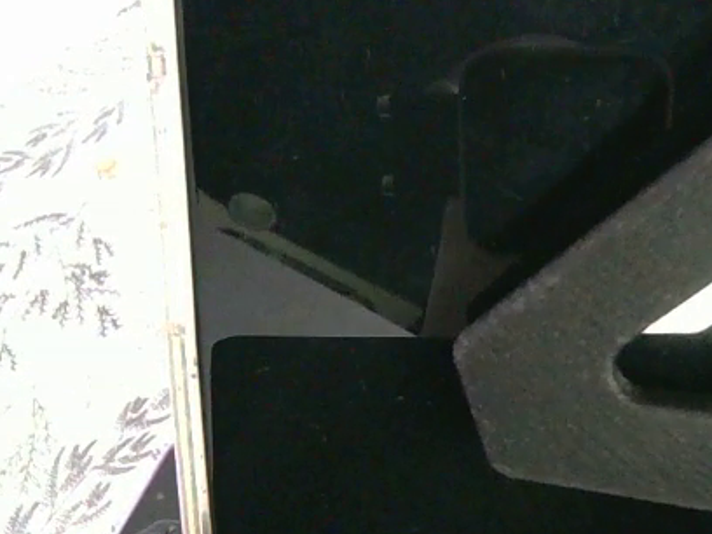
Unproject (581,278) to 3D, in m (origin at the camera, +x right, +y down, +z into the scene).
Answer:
(0.020, 0.001, 0.066)

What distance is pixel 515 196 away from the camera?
0.08m

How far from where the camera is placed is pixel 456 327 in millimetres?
81

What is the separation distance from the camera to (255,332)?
0.09m

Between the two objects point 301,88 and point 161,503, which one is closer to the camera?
point 301,88

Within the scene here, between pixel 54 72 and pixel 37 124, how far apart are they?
39 millimetres

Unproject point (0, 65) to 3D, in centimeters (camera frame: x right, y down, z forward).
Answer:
(-19.6, -11.3, 47.1)

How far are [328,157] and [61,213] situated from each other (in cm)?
37.7

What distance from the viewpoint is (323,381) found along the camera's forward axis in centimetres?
8.4

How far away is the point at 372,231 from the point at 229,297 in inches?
0.67

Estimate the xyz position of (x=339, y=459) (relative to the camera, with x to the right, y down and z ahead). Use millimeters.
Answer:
(-2, 21, 85)

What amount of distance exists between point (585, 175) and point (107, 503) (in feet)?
1.05

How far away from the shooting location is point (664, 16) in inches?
2.88

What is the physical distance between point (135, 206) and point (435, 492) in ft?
1.20

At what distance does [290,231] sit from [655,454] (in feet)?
0.14

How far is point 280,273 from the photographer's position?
0.08m

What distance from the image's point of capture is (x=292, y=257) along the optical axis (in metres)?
0.08

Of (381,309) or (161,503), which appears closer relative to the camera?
(381,309)

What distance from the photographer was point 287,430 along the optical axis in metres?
0.09

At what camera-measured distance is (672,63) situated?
0.241 feet

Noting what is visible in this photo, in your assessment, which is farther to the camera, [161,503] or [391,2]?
[161,503]
